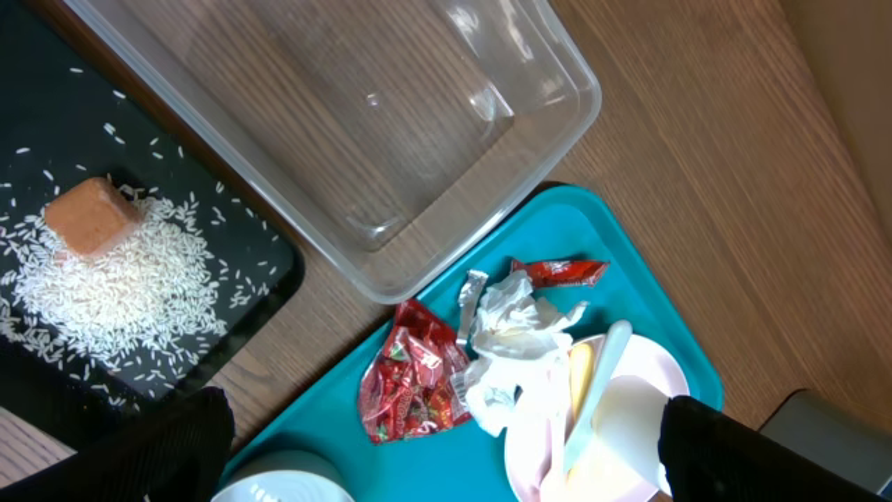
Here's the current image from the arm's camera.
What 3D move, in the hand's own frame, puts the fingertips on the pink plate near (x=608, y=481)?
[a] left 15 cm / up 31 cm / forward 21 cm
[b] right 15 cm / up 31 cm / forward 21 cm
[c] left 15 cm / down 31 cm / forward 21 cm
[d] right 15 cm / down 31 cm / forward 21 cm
d
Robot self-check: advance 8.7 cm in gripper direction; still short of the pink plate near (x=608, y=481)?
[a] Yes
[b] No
a
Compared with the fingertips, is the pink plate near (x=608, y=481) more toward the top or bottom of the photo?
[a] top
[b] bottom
b
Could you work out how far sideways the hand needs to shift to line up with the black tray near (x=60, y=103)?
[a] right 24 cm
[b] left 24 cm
b
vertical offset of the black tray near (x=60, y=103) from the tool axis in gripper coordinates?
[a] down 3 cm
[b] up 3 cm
b
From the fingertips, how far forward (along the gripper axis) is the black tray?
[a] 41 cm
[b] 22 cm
b
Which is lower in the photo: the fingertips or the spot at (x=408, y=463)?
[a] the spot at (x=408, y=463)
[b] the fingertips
a
